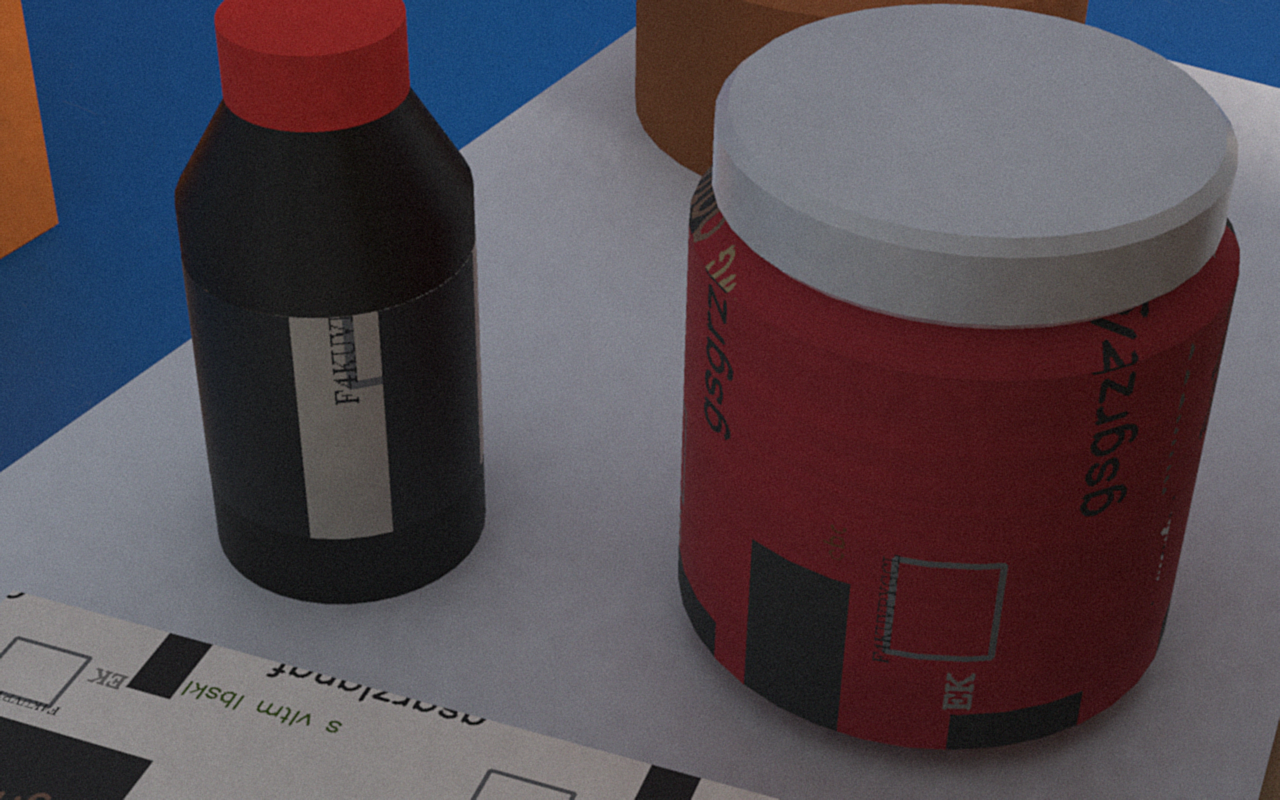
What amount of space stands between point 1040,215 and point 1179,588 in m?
0.113

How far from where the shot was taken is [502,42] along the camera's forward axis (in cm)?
195.5

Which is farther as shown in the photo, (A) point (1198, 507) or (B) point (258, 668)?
(A) point (1198, 507)

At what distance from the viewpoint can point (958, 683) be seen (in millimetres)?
329

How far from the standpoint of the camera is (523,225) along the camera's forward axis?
0.479m

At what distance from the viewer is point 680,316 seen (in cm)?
45.0

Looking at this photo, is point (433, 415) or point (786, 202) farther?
point (433, 415)

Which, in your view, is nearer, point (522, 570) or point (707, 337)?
point (707, 337)

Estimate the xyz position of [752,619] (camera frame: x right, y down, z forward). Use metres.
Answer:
(0.018, 0.035, 0.339)

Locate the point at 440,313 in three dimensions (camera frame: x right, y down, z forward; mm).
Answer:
(-33, -14, 349)

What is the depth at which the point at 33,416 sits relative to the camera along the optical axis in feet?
4.822

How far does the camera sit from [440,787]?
1.008 feet

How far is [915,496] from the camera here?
309 mm

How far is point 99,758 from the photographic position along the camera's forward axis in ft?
1.021

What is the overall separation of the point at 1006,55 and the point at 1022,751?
11.3cm

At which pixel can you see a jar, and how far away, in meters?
(949, 368), 0.296 meters

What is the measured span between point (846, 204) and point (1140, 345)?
4.7 centimetres

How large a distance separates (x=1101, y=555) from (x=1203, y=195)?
57 mm
